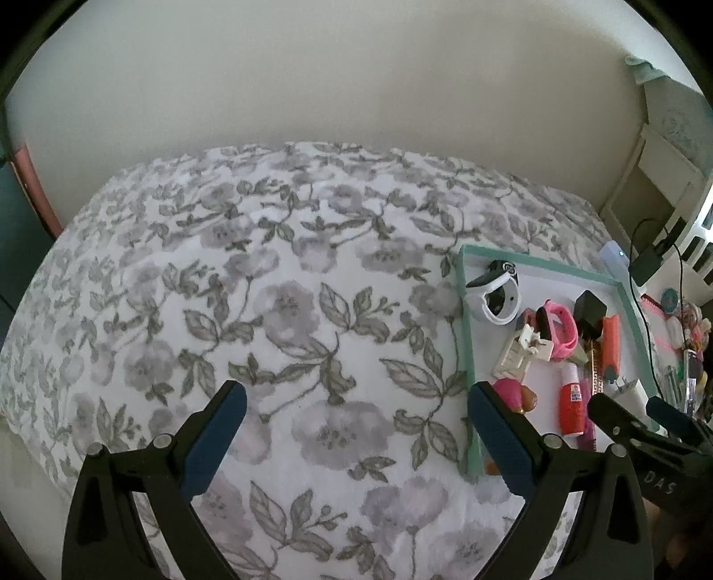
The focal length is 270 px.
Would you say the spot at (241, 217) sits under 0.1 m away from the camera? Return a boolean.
false

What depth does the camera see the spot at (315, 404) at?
0.214 m

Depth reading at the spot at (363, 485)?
0.178 m

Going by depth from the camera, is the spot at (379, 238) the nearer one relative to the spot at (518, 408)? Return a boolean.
false

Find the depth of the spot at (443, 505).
0.167 m

